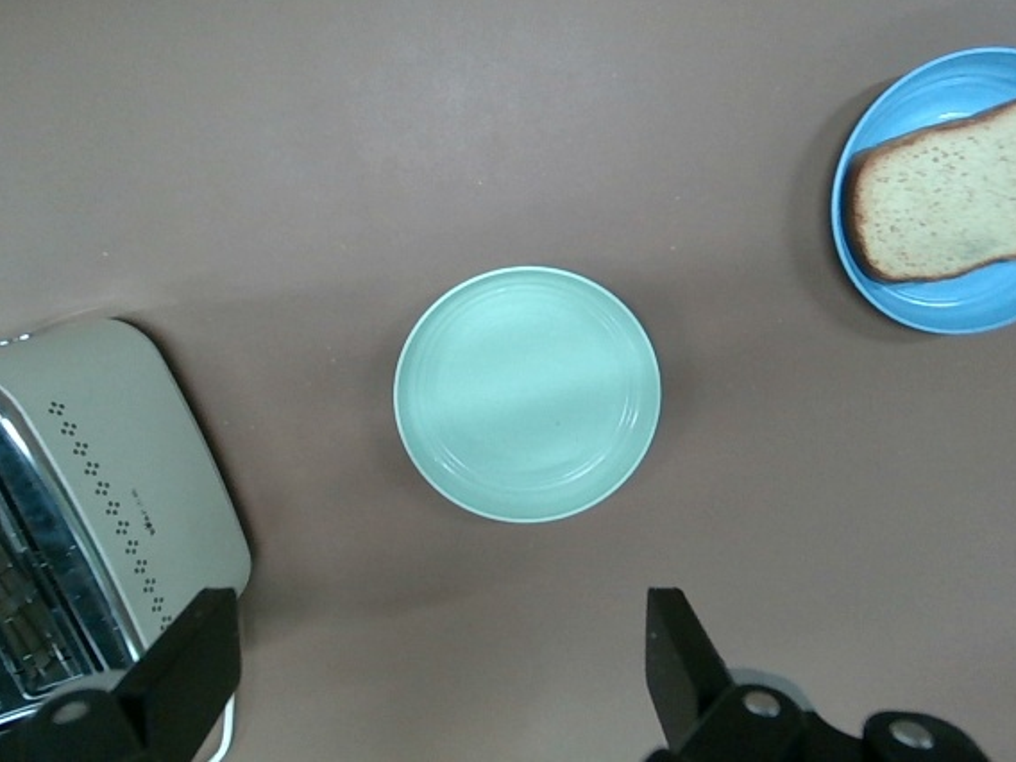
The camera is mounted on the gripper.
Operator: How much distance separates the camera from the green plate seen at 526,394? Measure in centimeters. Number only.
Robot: 53.2
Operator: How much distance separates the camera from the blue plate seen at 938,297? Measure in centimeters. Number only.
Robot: 51.1
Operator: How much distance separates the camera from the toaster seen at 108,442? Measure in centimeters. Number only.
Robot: 42.3
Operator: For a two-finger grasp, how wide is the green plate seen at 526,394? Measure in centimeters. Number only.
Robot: 19.9
